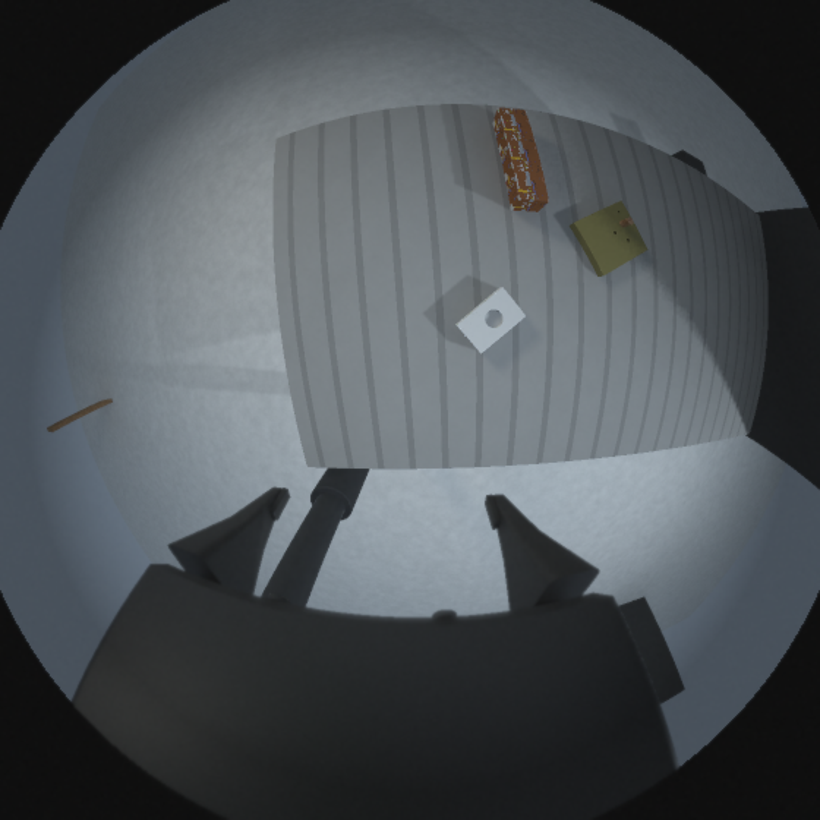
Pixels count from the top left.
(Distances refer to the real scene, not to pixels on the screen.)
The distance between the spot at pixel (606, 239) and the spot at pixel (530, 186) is 15 cm.
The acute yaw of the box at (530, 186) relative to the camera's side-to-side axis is 85°.
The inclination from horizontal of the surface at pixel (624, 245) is 0°.
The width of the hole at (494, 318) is 3 cm.
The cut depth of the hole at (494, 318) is 1 cm.
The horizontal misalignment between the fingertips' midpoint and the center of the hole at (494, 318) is 11 cm.
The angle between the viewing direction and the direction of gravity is 21°.
